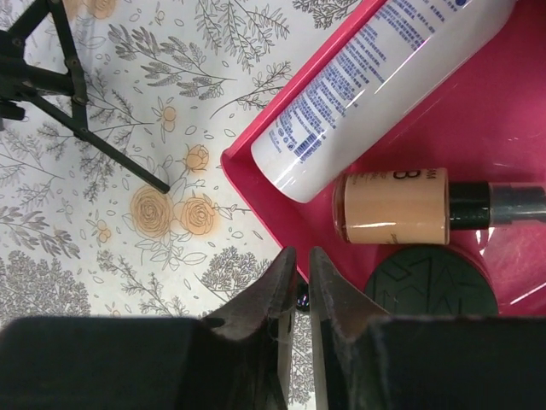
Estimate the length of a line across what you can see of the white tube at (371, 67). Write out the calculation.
Actual size ~ 4.1 cm
Edges: (349, 42), (410, 110)
Apparent size = sqrt((410 - 349)**2 + (110 - 42)**2) = 91 px
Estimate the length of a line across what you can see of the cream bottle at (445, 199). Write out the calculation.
Actual size ~ 3.3 cm
Edges: (445, 170), (445, 243)
Apparent size = 243 - 170 = 73 px
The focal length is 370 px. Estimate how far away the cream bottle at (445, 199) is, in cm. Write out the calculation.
Distance = focal length * actual size / apparent size = 370 * 3.3 / 73 = 16.7 cm
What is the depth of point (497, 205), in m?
0.16
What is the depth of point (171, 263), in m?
0.27
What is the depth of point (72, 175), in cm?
29.6
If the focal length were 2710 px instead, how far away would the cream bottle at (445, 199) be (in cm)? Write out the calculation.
Distance = focal length * actual size / apparent size = 2710 * 3.3 / 73 = 122.5 cm
